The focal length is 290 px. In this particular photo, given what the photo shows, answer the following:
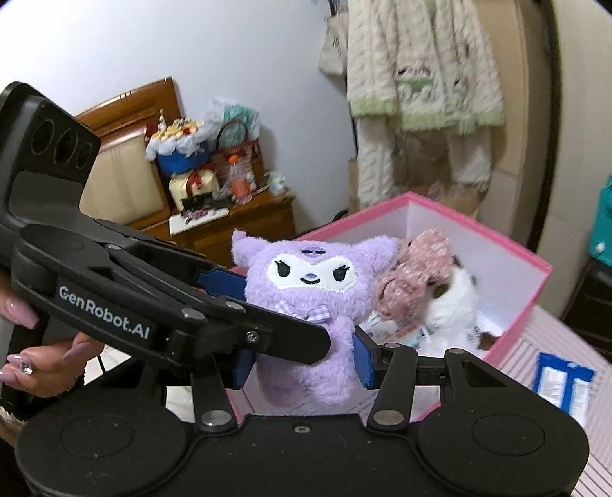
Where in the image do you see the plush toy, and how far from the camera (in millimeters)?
(309, 294), 148 millimeters

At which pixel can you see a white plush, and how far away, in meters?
(454, 306), 0.257 meters

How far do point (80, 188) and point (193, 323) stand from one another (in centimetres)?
14.0

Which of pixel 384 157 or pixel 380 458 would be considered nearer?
pixel 380 458

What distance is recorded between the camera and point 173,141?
0.91 meters

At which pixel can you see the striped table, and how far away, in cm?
(540, 341), 25.1 cm

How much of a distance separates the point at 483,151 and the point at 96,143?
46.59 inches

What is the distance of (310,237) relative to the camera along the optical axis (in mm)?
303

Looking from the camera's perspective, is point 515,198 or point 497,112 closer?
point 497,112

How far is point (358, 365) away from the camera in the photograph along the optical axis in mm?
119

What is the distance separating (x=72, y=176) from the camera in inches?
4.95

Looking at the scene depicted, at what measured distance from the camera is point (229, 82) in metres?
1.10

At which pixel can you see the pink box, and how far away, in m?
[536, 267], 0.217 m

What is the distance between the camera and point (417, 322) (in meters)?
0.27

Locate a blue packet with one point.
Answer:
[564,384]

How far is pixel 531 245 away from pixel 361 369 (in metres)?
1.04

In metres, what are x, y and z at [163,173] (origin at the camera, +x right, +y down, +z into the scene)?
(-0.558, -0.303, 1.031)

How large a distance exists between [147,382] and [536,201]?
4.557ft

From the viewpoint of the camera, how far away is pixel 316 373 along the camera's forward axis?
125 millimetres

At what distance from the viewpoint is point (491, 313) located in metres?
0.29

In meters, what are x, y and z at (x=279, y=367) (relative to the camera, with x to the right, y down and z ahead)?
(-0.012, 0.054, 0.125)

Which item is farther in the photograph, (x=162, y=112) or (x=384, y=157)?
(x=162, y=112)
